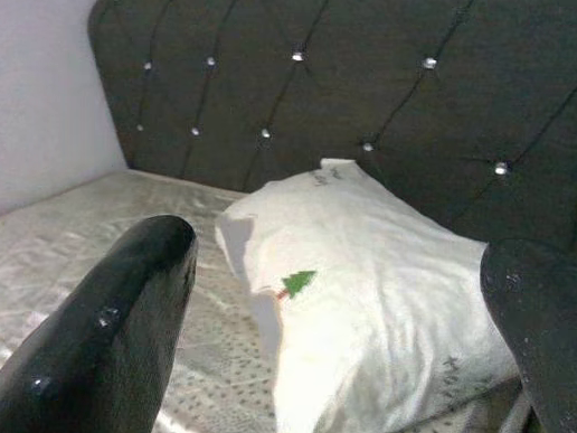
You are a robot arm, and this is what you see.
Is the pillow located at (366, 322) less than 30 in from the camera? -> yes
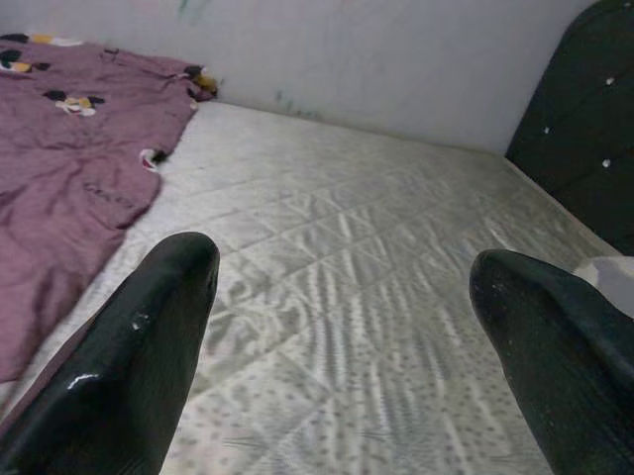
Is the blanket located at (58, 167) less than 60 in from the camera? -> yes
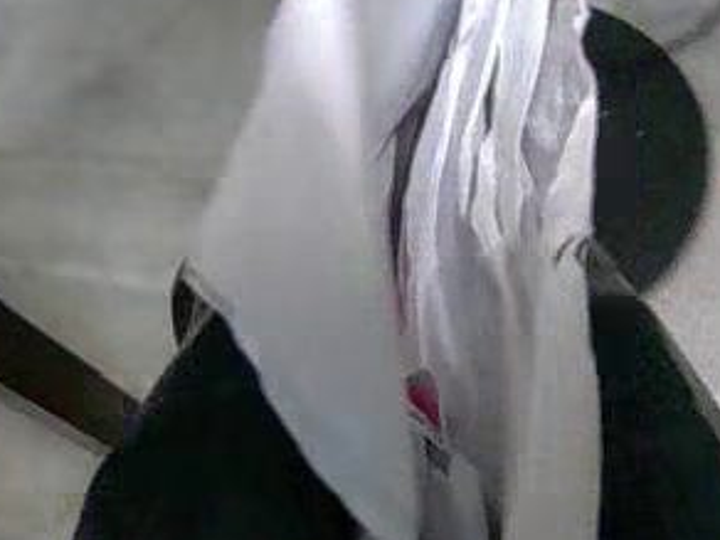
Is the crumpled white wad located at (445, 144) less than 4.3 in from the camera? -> yes
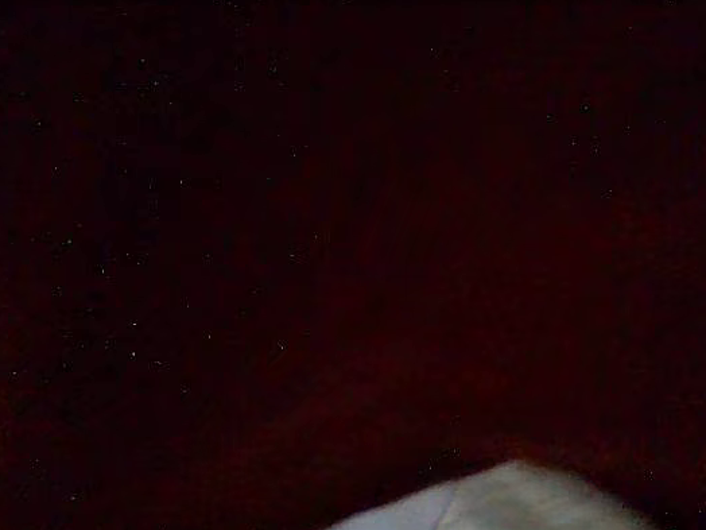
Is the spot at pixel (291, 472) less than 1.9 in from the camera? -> no
